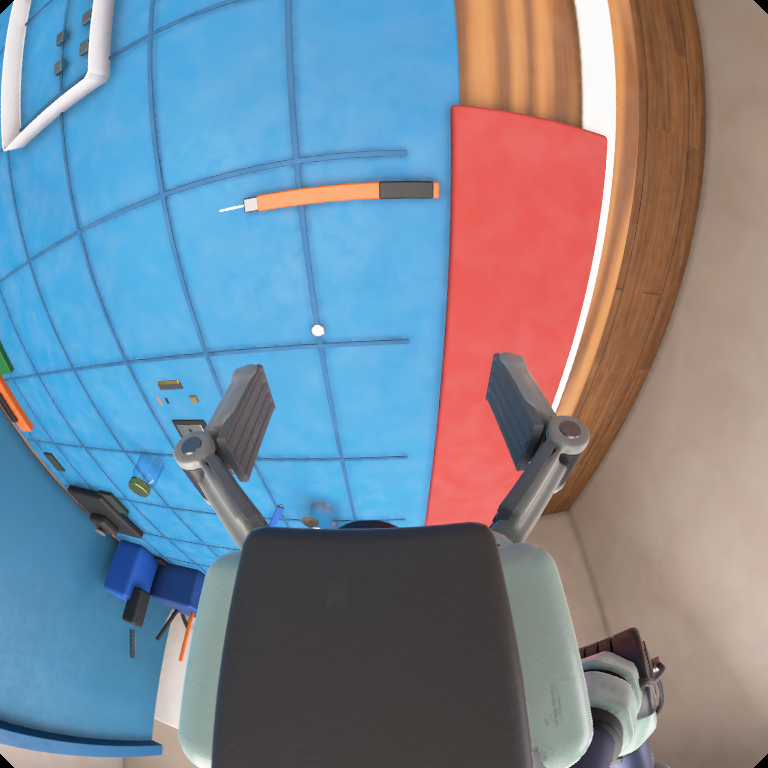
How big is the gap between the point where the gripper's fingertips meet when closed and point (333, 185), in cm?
21.4

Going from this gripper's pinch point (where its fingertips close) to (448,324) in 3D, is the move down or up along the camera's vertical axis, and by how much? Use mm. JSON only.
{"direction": "up", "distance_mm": 63}

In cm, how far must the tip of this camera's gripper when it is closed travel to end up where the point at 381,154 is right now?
22.5

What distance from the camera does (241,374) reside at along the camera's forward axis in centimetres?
12.1

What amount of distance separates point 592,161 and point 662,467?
1781 mm

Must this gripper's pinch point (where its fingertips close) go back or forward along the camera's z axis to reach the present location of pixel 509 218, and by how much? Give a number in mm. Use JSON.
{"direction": "forward", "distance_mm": 129}

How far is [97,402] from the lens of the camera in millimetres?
407

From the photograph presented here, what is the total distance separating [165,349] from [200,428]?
0.456ft

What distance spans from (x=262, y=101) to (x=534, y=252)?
11.96 inches

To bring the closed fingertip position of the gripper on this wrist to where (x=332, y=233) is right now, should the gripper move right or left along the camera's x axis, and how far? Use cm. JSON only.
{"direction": "left", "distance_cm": 4.7}

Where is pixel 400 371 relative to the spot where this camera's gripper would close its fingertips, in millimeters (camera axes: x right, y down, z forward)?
(22, -13, 247)

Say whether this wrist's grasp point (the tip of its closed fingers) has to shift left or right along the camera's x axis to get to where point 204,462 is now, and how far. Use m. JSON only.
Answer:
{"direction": "left", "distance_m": 0.054}

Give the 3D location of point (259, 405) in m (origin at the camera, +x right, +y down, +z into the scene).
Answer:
(-0.050, 0.009, 0.123)

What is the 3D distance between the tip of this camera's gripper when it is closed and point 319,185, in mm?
223

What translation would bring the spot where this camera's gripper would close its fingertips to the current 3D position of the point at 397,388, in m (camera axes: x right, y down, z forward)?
(0.019, 0.007, 0.263)

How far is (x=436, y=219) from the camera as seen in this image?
0.906 feet

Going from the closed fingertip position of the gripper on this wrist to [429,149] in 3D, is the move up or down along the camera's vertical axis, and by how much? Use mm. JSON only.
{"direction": "up", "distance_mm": 209}

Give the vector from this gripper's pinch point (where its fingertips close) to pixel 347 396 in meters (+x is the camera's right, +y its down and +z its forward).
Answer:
(-0.044, 0.018, 0.269)

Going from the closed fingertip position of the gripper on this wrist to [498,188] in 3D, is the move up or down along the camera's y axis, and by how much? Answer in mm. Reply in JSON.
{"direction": "up", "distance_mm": 180}

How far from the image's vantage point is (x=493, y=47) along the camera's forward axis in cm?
16.6
